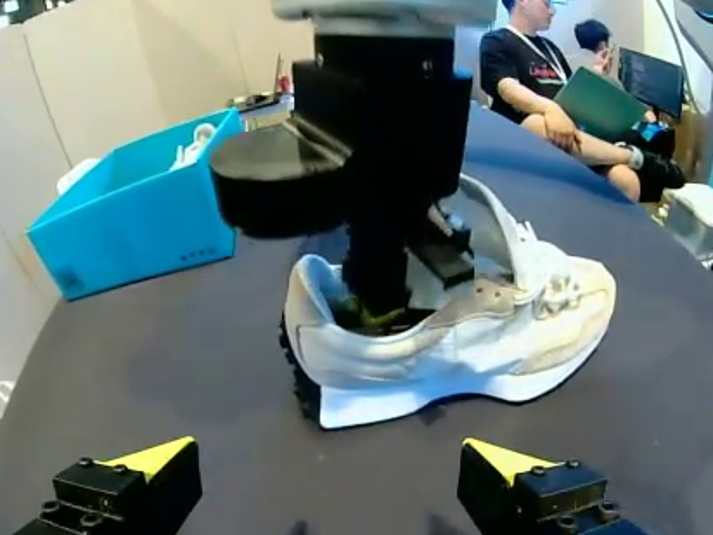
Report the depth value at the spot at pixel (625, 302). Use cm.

31.9

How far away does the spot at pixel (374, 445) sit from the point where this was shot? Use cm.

24.3

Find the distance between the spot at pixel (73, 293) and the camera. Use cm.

44.3

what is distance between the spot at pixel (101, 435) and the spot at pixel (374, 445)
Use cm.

26.0

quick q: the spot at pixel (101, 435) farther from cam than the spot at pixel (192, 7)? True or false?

false

